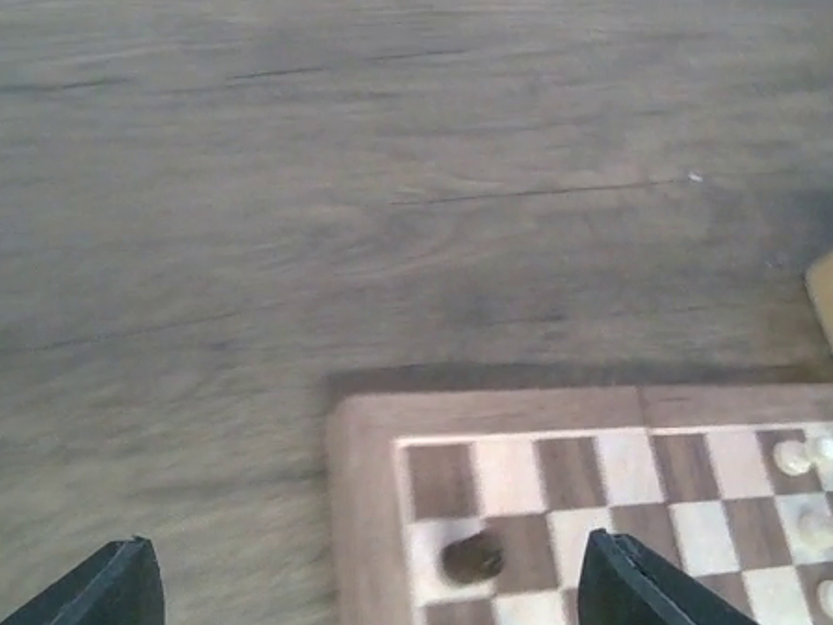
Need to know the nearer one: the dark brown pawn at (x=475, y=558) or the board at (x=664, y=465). The dark brown pawn at (x=475, y=558) and the board at (x=664, y=465) differ in depth, and the closer of them is the dark brown pawn.
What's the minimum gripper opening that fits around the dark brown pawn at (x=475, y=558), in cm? The width across the dark brown pawn at (x=475, y=558) works out to 1.6 cm.
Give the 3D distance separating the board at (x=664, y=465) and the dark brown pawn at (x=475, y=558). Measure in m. The distance from the board at (x=664, y=465) to the dark brown pawn at (x=475, y=558) is 0.113 m.
